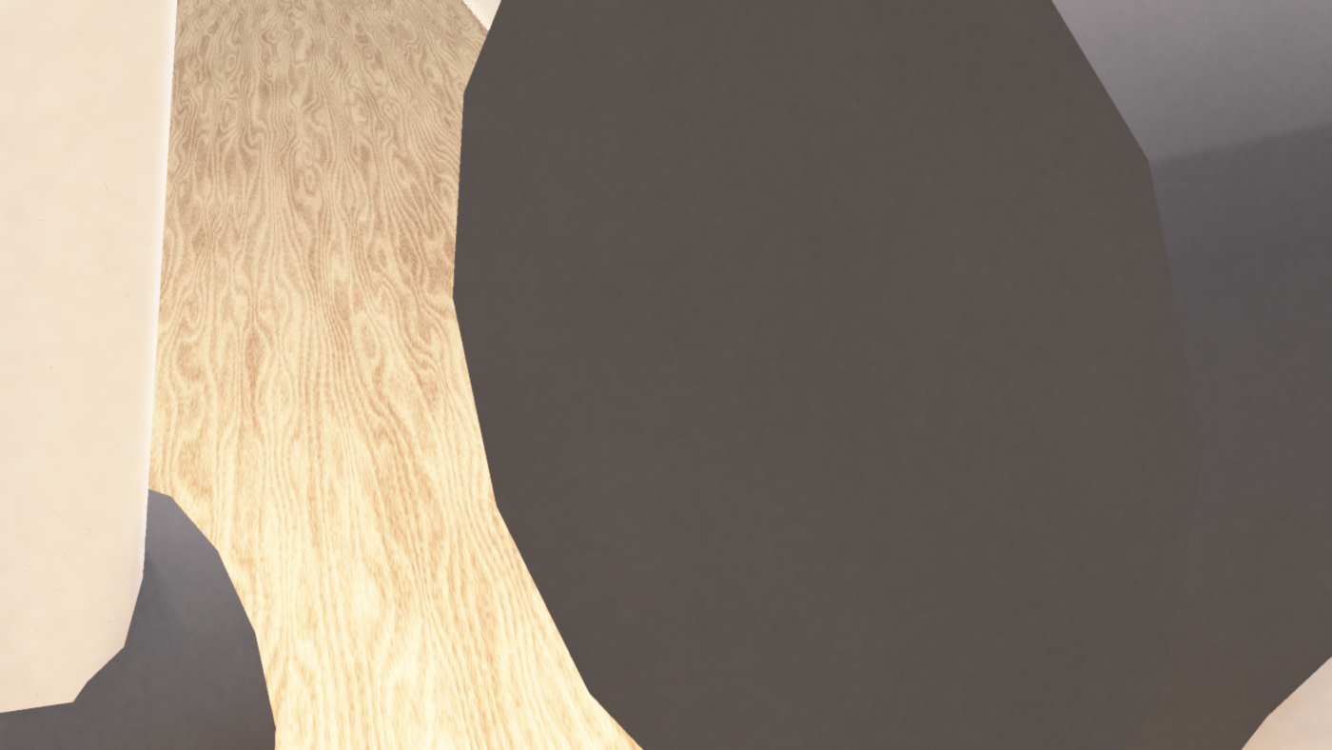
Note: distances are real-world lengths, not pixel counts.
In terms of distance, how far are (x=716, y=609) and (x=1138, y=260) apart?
0.061m

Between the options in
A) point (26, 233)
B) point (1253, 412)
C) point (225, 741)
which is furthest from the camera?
point (225, 741)

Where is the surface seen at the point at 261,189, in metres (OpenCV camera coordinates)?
(-0.324, -0.148, 2.198)

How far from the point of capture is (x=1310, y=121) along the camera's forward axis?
20.2 cm

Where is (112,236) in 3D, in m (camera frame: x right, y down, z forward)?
(-0.103, -0.026, 0.512)

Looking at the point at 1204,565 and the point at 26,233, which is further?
the point at 26,233

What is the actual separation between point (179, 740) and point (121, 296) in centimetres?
10.1

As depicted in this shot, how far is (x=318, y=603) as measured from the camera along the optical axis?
113.7 cm

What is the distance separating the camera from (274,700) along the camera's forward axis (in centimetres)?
102.5

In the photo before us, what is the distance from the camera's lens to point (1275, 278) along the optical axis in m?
0.197

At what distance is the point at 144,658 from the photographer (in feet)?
1.850

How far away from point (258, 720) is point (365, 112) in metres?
2.072

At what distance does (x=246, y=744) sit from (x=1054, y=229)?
40.5 centimetres

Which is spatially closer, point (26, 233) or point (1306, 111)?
point (1306, 111)

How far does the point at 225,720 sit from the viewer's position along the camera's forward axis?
1.880 feet

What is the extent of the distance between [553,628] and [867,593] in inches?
34.37

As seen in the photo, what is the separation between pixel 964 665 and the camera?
21.5 centimetres

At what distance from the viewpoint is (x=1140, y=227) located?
7.56 inches

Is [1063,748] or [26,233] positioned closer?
[1063,748]

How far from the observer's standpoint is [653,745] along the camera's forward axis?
9.82 inches

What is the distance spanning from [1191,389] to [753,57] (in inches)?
1.95

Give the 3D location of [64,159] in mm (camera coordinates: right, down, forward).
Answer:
(-109, -39, 495)

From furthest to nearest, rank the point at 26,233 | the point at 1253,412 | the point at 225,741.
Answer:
the point at 225,741, the point at 26,233, the point at 1253,412
